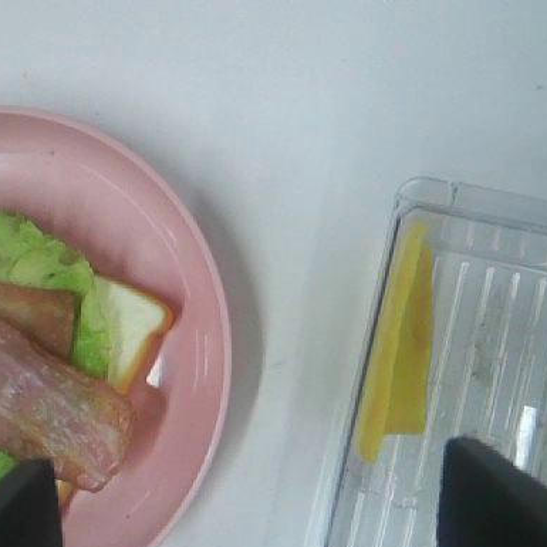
Right or left: which way to slide the gripper toward the pink plate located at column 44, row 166? Answer: Left.
Compute the distance along the gripper's forward axis from the finger tips to the pink plate. Answer: 21.1 centimetres.
Robot, how far up or down in your own frame do you need to shift to line up with the pink plate? Answer: Up 2.2 centimetres.
